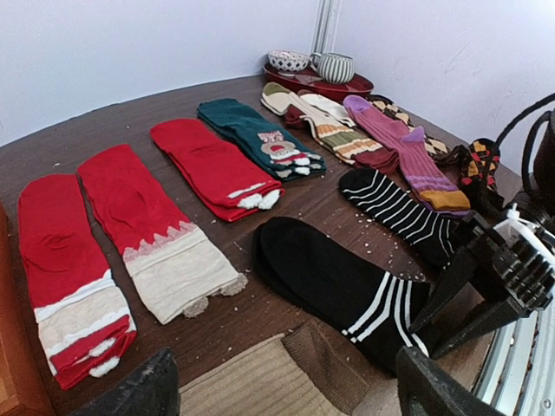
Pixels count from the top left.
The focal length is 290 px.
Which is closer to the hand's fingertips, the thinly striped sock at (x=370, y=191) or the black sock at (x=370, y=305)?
the black sock
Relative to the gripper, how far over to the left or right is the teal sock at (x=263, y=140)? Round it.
0.04 m left
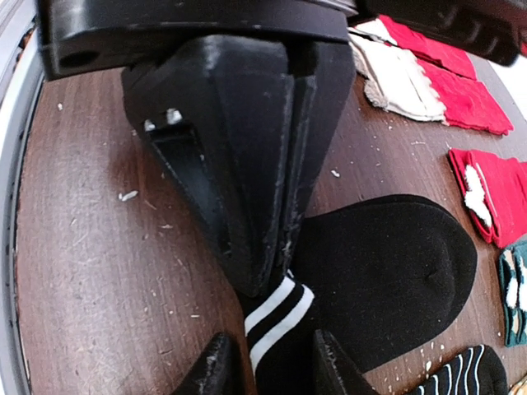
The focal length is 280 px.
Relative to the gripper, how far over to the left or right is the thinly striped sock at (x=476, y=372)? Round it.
0.13 m right
